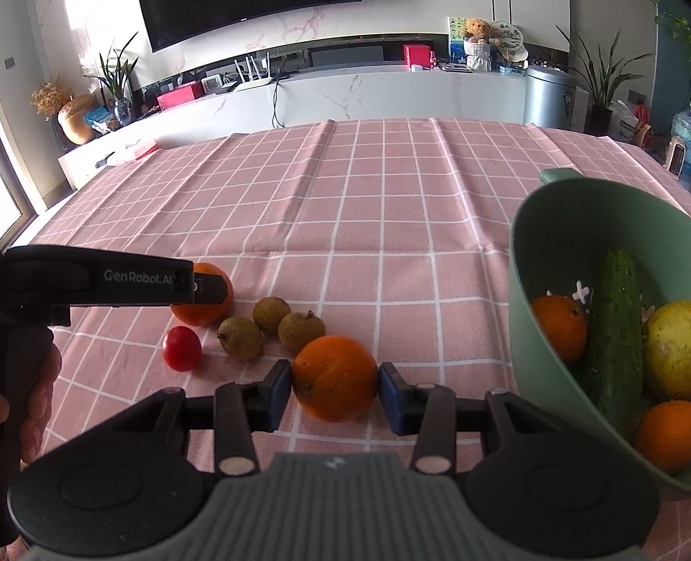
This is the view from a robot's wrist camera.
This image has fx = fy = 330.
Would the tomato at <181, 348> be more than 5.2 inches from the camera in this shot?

yes

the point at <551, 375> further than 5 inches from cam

no

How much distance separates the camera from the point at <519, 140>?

16.3 inches

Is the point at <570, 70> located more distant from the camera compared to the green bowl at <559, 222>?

yes

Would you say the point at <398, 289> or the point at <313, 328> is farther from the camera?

the point at <398, 289>

